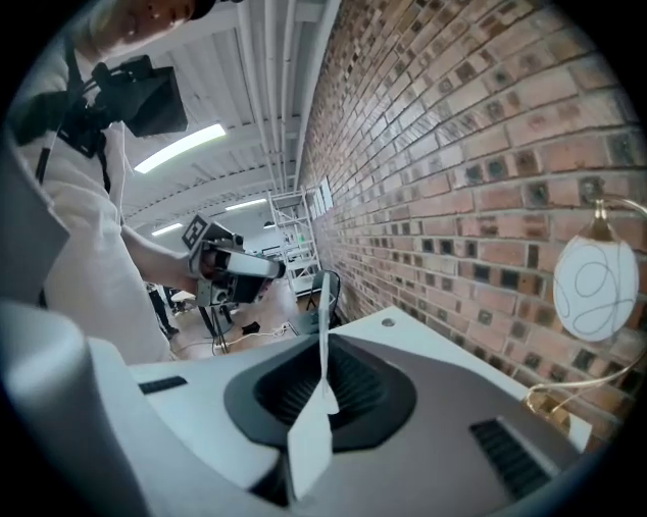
the point at (306, 221) vs the point at (225, 143) farther - the point at (306, 221)
farther from camera (the point at (387, 241) vs the point at (272, 337)) - the point at (272, 337)
3D dist the point at (272, 337) to the point at (310, 133) - 8 feet
the point at (311, 236) camera depth - 9 feet
depth of the point at (310, 133) - 4 feet
the point at (330, 151) camera range - 3 feet
the point at (330, 151) / the point at (311, 236) distance - 6 feet
distance between the point at (225, 143) and the point at (306, 221) - 6 feet
